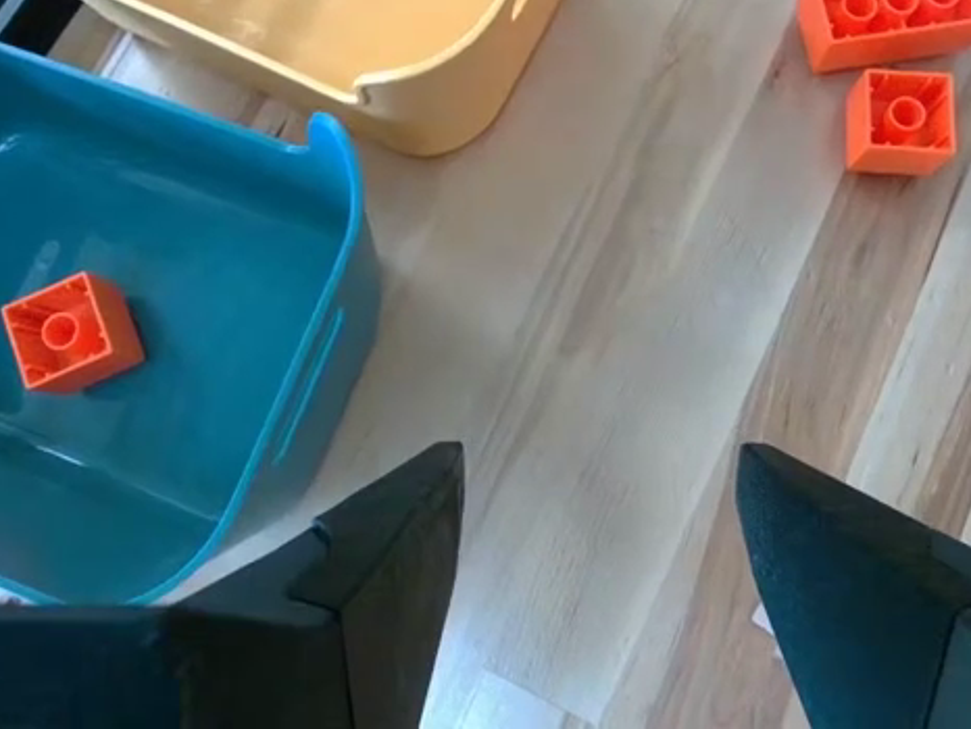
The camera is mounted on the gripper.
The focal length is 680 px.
How far should the fingers shift up or down, in the wrist frame, to be in line with the teal bin at x=76, y=492 (cm)? Answer in JSON. Positive means up.

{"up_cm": -7.1}

How far should the fingers shift up or down, in the wrist frame, to be in line with the orange-yellow bin at x=340, y=40 (cm)? Answer in JSON. Positive means up.

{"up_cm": 8.5}

what's the forward distance to the orange-yellow bin at x=340, y=40 from the fingertips along the gripper's pointing direction
Measure in cm. Answer in JSON.

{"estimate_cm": 21.0}

Which way is the orange-yellow bin at x=340, y=40, left or right of the gripper jaws? Answer in JSON.

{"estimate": "left"}

Checking alignment with the teal bin at x=76, y=492: does the arm go left or right? Answer in JSON.

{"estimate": "left"}

What is the remaining forward travel for the fingers to reach the teal bin at x=76, y=492 (cm)? Answer in JSON.

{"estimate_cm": 11.1}

